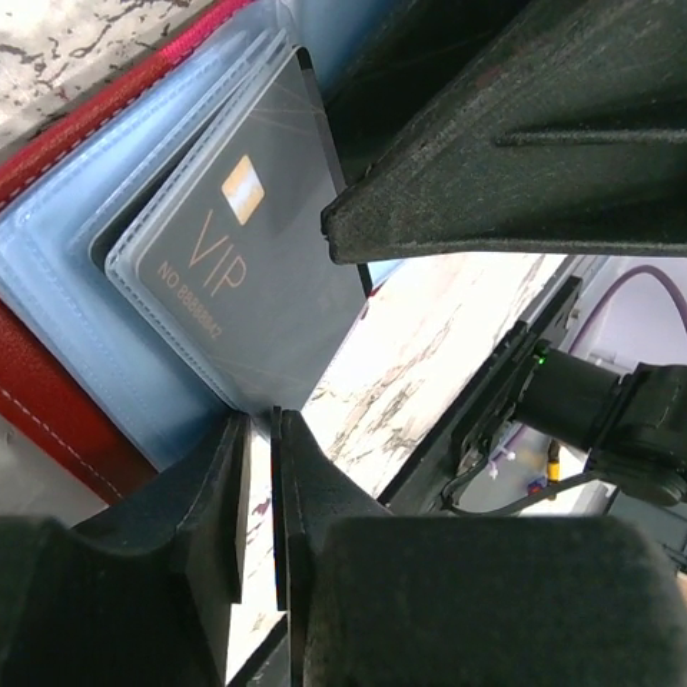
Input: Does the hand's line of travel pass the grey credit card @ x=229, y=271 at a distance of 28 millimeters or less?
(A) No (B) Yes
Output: A
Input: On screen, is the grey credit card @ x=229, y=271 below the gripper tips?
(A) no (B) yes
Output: A
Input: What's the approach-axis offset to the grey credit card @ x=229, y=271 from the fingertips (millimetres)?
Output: 5 millimeters
